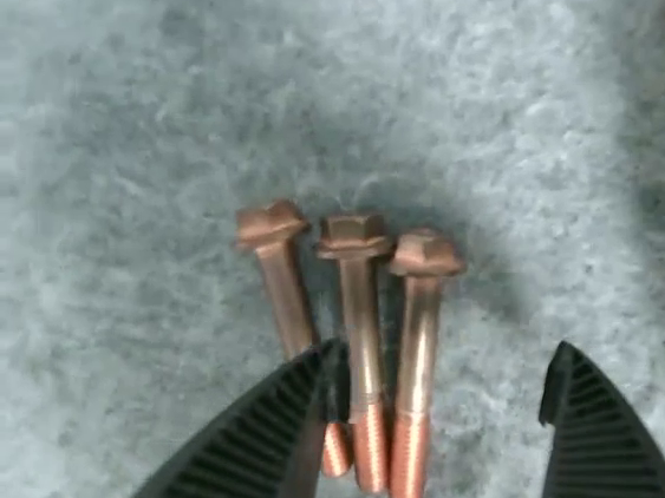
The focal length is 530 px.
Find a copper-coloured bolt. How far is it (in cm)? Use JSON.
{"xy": [426, 259], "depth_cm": 12.7}
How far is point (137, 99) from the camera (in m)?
0.14
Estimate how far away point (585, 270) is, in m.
0.13
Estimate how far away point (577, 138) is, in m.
0.13
